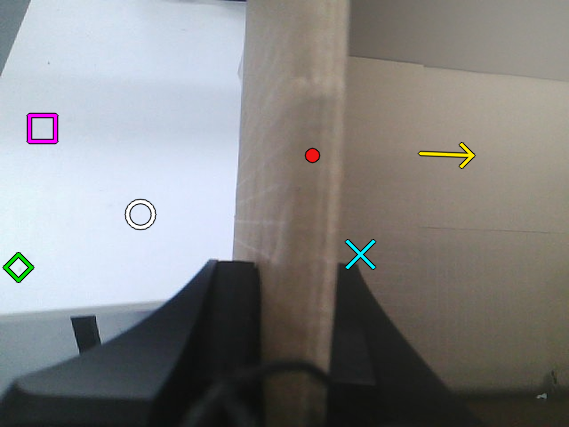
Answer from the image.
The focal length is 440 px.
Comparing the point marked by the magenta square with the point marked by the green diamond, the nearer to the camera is the point marked by the green diamond.
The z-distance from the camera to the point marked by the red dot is 7.2 cm.
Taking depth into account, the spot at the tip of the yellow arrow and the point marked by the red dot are 32.7 cm apart.
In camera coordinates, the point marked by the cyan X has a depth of 32.7 cm.
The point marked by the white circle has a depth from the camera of 54.0 cm.
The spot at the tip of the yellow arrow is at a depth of 35.9 cm.
